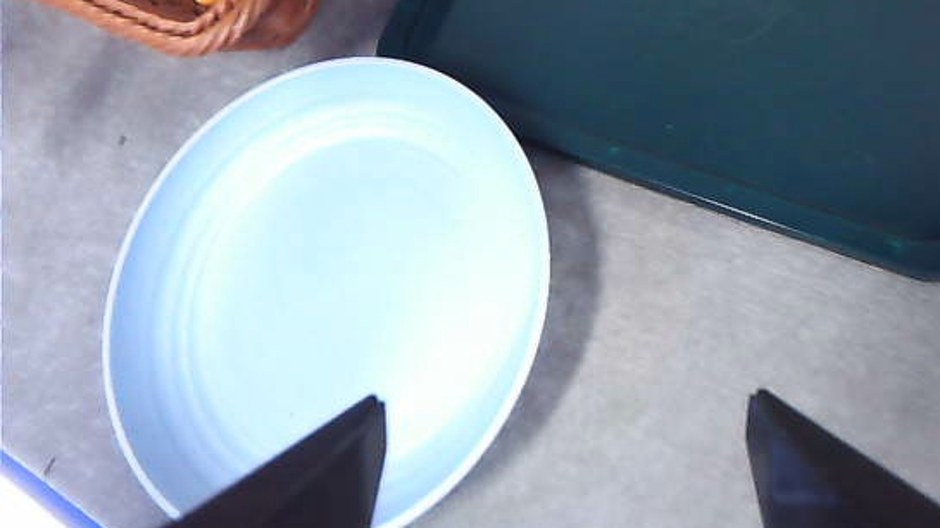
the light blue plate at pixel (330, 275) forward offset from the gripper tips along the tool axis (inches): 7.8
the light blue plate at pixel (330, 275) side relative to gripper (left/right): left
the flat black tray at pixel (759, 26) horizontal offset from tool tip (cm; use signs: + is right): +7.6
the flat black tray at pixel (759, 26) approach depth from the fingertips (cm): 21.2
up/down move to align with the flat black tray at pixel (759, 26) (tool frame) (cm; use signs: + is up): +3.6
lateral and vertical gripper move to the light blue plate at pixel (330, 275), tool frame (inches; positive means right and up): (-4.0, -2.6)
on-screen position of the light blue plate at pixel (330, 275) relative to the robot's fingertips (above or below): above
